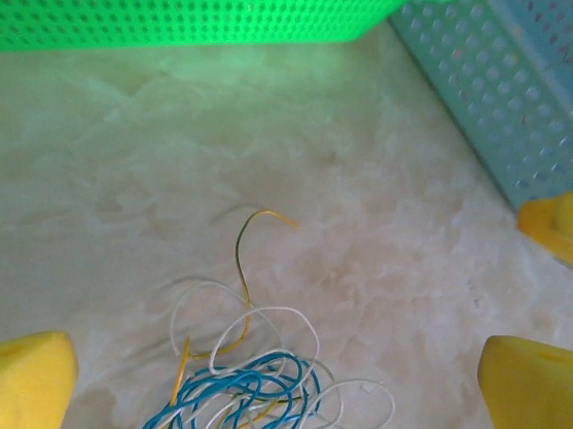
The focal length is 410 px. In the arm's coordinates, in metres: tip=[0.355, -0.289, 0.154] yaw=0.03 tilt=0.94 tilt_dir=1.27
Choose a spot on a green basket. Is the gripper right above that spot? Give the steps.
Green basket: at (14, 3)
Going straight down, the gripper lands at: (168, 370)
Gap right in the picture ≈ -0.097 m
Gap up in the picture ≈ 0.151 m
Picture right, in the arm's axes = (cos(yaw), sin(yaw)) = (cos(0.03), sin(0.03)) = (1.000, 0.030)
Picture up, in the arm's axes = (-sin(yaw), cos(yaw)) = (-0.030, 1.000)
Move = gap right × picture right + gap up × picture up = -0.097 × (1.000, 0.030) + 0.151 × (-0.030, 1.000) = (-0.102, 0.148) m
New position = tip + move = (0.355, -0.289) + (-0.102, 0.148) = (0.253, -0.141) m
Length of the move = √((-0.102)² + 0.148²) = 0.180 m
Lined up (within 0.02 m)? 0.180 ≥ 0.02, so no
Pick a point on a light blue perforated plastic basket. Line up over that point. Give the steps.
Light blue perforated plastic basket: at (514, 54)
Going straight down, the gripper lands at: (168, 370)
Gap right in the picture ≈ 0.211 m
Gap up in the picture ≈ 0.215 m
Picture right, in the arm's axes = (cos(yaw), sin(yaw)) = (cos(0.03), sin(0.03)) = (1.000, 0.030)
Picture up, in the arm's axes = (-sin(yaw), cos(yaw)) = (-0.030, 1.000)
Move = gap right × picture right + gap up × picture up = 0.211 × (1.000, 0.030) + 0.215 × (-0.030, 1.000) = (0.205, 0.221) m
New position = tip + move = (0.355, -0.289) + (0.205, 0.221) = (0.560, -0.068) m
Length of the move = √(0.205² + 0.221²) = 0.301 m
Lined up before the move (within 0.02 m)? 0.301 ≥ 0.02, so no
